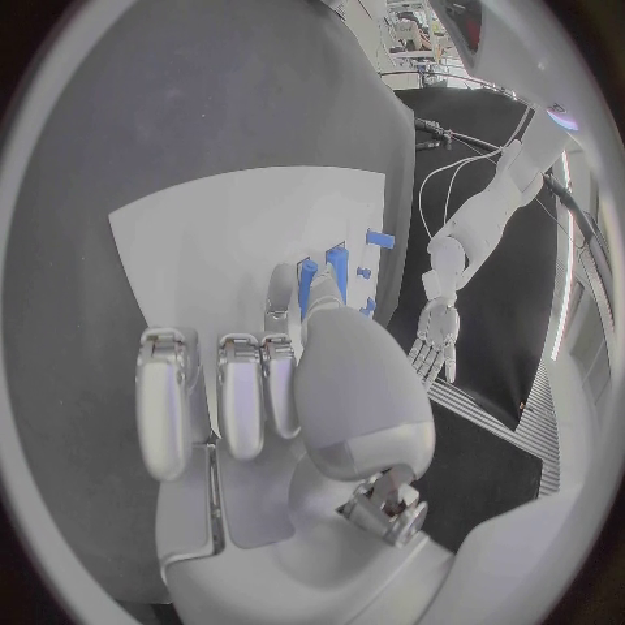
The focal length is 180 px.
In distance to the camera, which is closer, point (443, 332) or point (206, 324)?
point (206, 324)

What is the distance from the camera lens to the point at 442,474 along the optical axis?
541mm

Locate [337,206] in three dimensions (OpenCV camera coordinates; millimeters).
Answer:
(38, -102, 197)

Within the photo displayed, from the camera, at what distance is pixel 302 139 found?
0.14 meters

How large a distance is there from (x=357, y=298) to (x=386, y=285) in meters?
0.24

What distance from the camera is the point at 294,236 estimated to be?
157 millimetres

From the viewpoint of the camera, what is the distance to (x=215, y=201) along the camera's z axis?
95 mm

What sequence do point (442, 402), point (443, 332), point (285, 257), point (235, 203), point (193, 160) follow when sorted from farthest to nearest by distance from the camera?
point (442, 402)
point (443, 332)
point (285, 257)
point (235, 203)
point (193, 160)

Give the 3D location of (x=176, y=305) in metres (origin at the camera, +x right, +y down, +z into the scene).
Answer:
(-0.081, -0.003, 0.091)

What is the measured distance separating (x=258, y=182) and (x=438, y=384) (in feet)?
4.04

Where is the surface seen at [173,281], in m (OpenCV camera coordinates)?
(-0.080, -0.014, 0.087)

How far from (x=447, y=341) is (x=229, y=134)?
42.9 centimetres

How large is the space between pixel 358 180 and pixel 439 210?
676mm

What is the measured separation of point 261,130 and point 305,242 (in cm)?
9.1

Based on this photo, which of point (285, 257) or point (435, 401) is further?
point (435, 401)

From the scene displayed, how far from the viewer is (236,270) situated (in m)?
0.12

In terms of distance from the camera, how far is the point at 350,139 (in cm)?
19.0

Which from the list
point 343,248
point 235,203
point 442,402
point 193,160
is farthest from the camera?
point 442,402

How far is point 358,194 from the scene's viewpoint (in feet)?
0.76

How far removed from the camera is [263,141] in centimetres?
10.8

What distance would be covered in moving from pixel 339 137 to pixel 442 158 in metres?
0.75

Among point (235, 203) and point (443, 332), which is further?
point (443, 332)

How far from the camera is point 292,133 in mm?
124
